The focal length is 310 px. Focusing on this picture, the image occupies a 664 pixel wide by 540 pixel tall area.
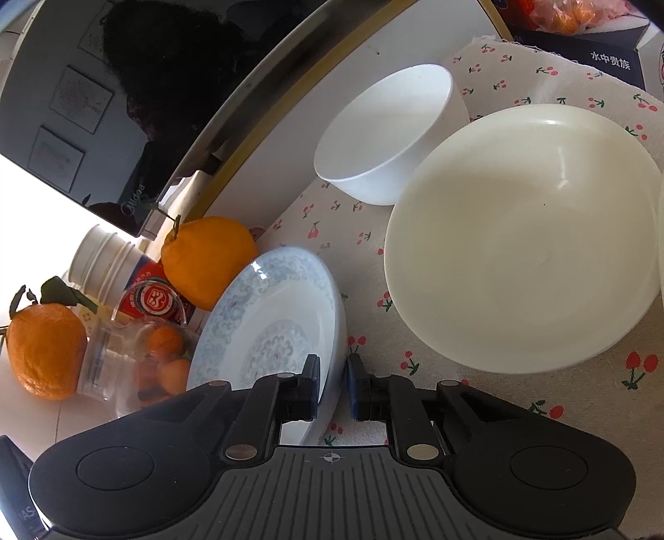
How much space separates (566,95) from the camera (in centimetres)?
12.5

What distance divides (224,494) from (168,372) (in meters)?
0.263

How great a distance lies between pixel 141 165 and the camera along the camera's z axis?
0.754ft

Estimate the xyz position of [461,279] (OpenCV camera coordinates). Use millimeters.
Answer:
(59, -4, 136)

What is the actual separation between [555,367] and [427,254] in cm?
7.7

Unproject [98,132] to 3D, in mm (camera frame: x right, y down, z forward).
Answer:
(-213, -140, 194)

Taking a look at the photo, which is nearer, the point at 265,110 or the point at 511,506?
the point at 511,506

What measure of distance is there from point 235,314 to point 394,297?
0.475ft

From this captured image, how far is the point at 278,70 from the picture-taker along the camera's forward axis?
255 mm

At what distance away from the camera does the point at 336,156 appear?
0.683 ft

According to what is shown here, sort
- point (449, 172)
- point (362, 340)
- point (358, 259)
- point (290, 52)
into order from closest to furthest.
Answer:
1. point (449, 172)
2. point (362, 340)
3. point (358, 259)
4. point (290, 52)

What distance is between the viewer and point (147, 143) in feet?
0.719

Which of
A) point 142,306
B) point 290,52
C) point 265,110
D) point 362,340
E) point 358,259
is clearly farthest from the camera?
point 142,306

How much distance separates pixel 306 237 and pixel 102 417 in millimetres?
295

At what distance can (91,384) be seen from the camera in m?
0.220

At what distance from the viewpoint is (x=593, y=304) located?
0.092 meters

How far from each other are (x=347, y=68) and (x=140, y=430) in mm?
321

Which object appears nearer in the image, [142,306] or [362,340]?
[362,340]

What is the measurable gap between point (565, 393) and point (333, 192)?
0.237 m

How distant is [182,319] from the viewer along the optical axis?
0.323 metres

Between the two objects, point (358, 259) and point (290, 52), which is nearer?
point (358, 259)

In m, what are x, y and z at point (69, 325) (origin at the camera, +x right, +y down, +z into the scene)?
(-0.249, 0.036, 0.212)

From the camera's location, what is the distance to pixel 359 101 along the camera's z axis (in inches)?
8.27
